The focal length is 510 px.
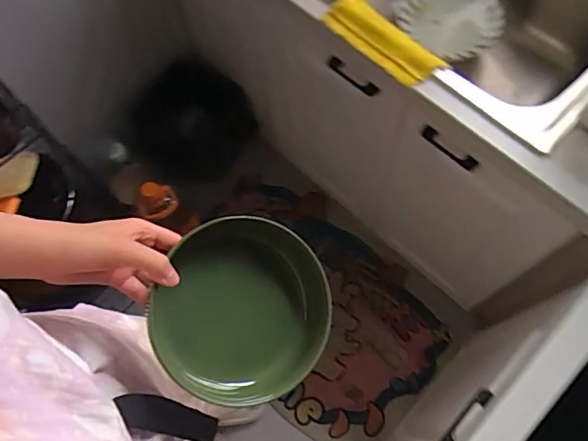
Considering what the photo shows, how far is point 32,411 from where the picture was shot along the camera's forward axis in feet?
0.940

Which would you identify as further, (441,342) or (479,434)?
(441,342)

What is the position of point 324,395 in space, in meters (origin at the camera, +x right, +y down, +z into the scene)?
(0.082, 0.477, 1.404)

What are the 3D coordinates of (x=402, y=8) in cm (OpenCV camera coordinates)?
(21.3, -41.7, 100.9)

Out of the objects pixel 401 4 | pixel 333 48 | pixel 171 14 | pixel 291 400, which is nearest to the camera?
pixel 333 48

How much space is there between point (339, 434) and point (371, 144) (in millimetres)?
780

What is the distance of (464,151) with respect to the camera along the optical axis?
843 millimetres

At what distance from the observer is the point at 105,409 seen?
35.2cm

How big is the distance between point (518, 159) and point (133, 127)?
3.629ft

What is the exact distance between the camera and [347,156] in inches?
48.51

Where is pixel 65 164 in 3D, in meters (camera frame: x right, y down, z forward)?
(-0.501, -0.122, 1.128)

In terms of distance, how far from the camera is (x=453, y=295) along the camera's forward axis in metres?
1.359

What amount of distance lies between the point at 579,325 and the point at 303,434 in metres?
0.891

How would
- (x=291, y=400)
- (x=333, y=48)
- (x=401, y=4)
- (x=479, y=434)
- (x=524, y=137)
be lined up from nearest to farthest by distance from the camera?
(x=479, y=434)
(x=524, y=137)
(x=333, y=48)
(x=401, y=4)
(x=291, y=400)

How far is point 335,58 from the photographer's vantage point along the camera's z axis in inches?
36.54

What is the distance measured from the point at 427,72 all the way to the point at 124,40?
87.2 cm

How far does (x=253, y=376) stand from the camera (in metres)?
0.518

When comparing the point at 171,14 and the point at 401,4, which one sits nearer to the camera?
the point at 401,4

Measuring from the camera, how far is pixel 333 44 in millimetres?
899

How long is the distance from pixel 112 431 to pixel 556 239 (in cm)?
74.7

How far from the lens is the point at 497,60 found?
0.974 meters

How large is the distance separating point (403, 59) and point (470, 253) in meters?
0.516

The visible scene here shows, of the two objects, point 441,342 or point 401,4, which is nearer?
point 401,4
